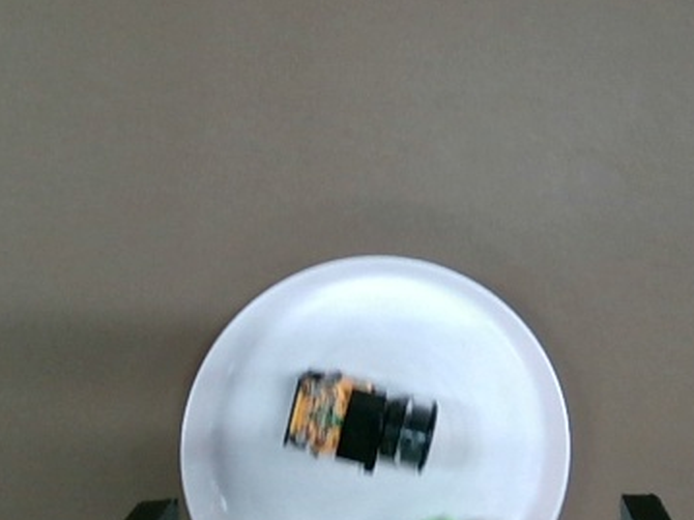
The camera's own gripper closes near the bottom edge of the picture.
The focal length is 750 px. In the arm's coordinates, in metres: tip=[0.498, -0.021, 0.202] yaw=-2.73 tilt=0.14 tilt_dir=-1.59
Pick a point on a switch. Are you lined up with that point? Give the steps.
Switch: at (358, 424)
Where the gripper would land: (399, 363)
Gap right in the image ≈ -0.019 m
Gap up in the image ≈ -0.022 m
Image right, in the arm's axes = (cos(yaw), sin(yaw)) = (cos(-2.73), sin(-2.73)) = (-0.916, -0.400)
Image up, in the arm's axes = (-sin(yaw), cos(yaw)) = (0.400, -0.916)
Move = gap right × image right + gap up × image up = -0.019 × (-0.916, -0.400) + (-0.022) × (0.400, -0.916) = (0.009, 0.028) m
Target = tip + move = (0.498, -0.021) + (0.009, 0.028) = (0.507, 0.007) m
Length of the move = √(0.009² + 0.028²) = 0.029 m
Lined up (within 0.02 m)? 0.029 ≥ 0.02, so no
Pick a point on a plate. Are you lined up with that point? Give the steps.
Plate: at (242, 509)
Where the gripper would land: (399, 363)
Gap right in the image ≈ -0.076 m
Gap up in the image ≈ -0.069 m
Image right, in the arm's axes = (cos(yaw), sin(yaw)) = (cos(-2.73), sin(-2.73)) = (-0.916, -0.400)
Image up, in the arm's axes = (-sin(yaw), cos(yaw)) = (0.400, -0.916)
Move = gap right × image right + gap up × image up = -0.076 × (-0.916, -0.400) + (-0.069) × (0.400, -0.916) = (0.042, 0.094) m
Target = tip + move = (0.498, -0.021) + (0.042, 0.094) = (0.540, 0.073) m
Length of the move = √(0.042² + 0.094²) = 0.103 m
Lined up (within 0.02 m)? 0.103 ≥ 0.02, so no
